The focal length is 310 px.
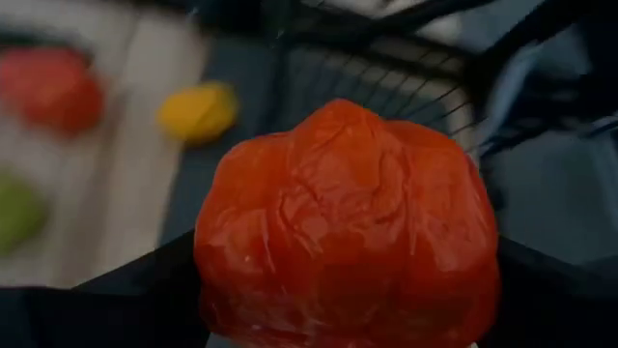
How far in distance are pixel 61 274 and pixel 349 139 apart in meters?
0.316

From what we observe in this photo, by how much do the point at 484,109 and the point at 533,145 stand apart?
0.318 m

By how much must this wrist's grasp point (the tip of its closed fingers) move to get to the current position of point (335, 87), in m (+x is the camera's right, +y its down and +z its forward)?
(0.023, -0.140, 0.312)

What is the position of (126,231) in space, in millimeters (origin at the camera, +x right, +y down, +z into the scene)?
(-175, 52, 296)

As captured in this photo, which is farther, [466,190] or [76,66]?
[76,66]

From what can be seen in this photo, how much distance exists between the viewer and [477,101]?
18.71 inches

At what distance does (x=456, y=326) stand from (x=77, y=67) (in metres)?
0.347

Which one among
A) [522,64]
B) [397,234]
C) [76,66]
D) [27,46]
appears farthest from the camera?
[522,64]

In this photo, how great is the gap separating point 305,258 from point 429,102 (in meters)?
0.459

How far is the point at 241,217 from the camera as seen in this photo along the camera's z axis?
68mm

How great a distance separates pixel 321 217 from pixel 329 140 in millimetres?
18

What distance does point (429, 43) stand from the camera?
48.4cm

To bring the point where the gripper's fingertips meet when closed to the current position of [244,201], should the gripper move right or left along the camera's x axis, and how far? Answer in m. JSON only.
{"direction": "left", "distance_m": 0.025}

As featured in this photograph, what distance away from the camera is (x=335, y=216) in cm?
6.2

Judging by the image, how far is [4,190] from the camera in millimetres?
233

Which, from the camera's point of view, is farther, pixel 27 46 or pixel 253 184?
pixel 27 46

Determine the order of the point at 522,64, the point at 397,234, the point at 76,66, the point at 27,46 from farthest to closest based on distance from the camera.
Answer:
1. the point at 522,64
2. the point at 27,46
3. the point at 76,66
4. the point at 397,234

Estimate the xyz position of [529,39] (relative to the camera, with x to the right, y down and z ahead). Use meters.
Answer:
(0.285, -0.180, 0.403)

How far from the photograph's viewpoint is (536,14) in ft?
1.243

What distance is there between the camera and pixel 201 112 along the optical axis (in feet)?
1.001

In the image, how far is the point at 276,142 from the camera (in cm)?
7.7

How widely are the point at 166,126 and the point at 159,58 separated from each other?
11.2 cm

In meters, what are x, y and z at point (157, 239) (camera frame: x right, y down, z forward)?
(-0.149, 0.060, 0.301)

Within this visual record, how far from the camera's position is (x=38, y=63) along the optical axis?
0.266m

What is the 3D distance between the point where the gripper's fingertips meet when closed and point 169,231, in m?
0.250

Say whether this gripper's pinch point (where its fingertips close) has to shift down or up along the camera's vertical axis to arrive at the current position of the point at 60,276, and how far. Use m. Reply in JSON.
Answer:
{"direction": "down", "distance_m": 0.068}

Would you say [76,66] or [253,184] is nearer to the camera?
[253,184]
